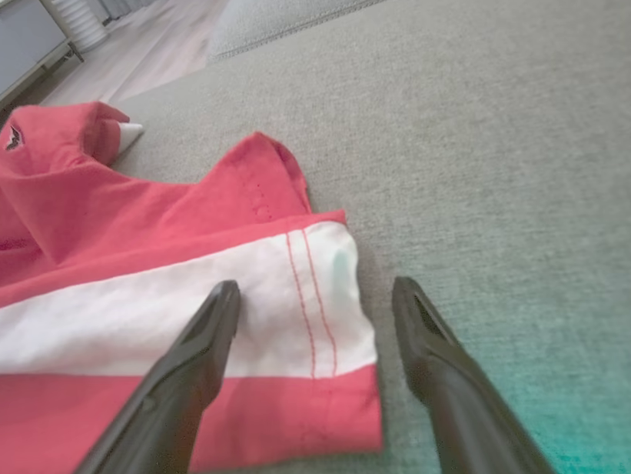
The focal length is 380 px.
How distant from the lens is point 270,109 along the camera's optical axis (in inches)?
7.82

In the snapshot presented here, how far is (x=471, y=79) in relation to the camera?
0.159 meters

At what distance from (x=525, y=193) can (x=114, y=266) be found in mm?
129

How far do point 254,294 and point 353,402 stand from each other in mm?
38

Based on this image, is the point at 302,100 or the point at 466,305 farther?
the point at 302,100

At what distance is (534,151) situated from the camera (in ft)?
0.401

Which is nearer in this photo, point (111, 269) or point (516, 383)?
point (516, 383)

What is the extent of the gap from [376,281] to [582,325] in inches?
1.98

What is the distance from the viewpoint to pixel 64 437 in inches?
4.09

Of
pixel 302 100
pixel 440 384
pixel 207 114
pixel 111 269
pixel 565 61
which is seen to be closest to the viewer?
pixel 440 384

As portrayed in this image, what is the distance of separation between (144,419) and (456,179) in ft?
0.359

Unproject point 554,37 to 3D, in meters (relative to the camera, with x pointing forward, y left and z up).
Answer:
(0.162, -0.101, 0.084)

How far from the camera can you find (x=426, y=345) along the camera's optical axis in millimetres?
80

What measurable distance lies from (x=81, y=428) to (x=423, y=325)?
0.101m

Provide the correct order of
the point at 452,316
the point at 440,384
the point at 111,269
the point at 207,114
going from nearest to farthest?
the point at 440,384 → the point at 452,316 → the point at 111,269 → the point at 207,114

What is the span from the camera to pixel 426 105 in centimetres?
15.7

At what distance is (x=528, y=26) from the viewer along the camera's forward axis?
0.175 metres

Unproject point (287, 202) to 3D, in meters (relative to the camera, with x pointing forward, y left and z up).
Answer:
(0.127, 0.010, 0.011)

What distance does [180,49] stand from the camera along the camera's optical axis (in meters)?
1.920

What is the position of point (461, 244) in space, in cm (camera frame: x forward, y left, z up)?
(10.9, -4.2, -0.2)

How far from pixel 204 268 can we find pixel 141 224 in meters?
0.052

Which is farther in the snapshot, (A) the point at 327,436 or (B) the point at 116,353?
(B) the point at 116,353

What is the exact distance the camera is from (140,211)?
0.490ft
